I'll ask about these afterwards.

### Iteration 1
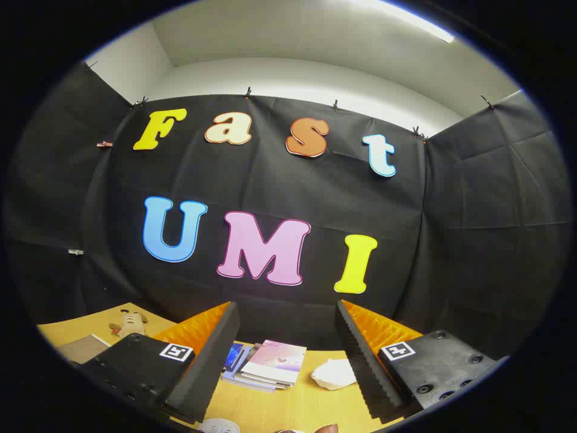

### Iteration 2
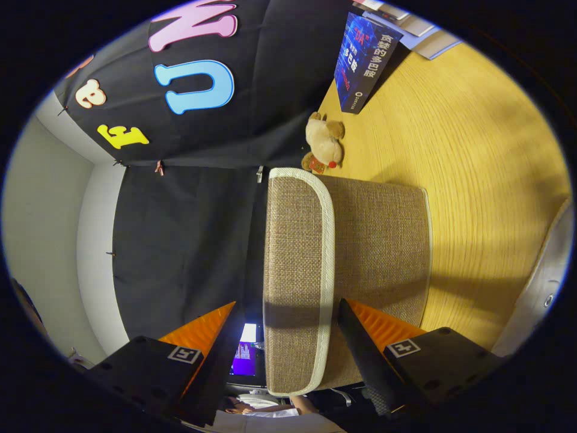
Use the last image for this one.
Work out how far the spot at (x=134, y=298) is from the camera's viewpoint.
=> around 35.8 inches

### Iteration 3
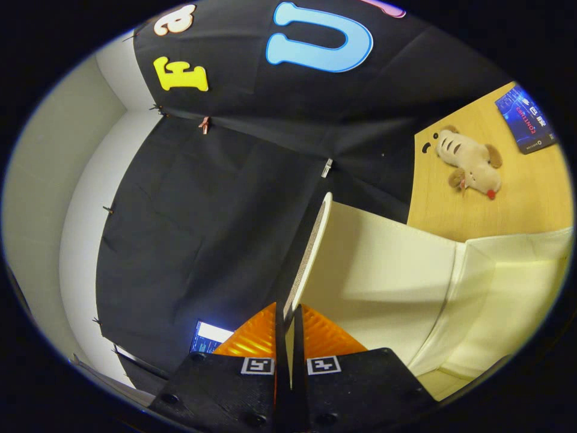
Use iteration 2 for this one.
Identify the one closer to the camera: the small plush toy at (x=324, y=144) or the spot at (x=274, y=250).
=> the spot at (x=274, y=250)
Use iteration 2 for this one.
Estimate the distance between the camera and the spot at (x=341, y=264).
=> around 6.0 inches
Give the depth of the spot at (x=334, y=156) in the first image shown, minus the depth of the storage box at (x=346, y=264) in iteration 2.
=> 27.8 inches
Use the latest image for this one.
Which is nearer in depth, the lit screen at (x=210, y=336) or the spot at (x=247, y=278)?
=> the lit screen at (x=210, y=336)
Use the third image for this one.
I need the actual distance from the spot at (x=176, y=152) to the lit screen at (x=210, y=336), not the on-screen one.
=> around 40.9 inches
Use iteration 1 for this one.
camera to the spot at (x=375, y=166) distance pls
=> around 33.9 inches
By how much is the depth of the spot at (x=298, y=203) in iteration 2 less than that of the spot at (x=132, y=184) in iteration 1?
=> 25.7 inches
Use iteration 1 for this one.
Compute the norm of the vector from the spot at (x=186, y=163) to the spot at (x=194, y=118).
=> around 13.1 inches
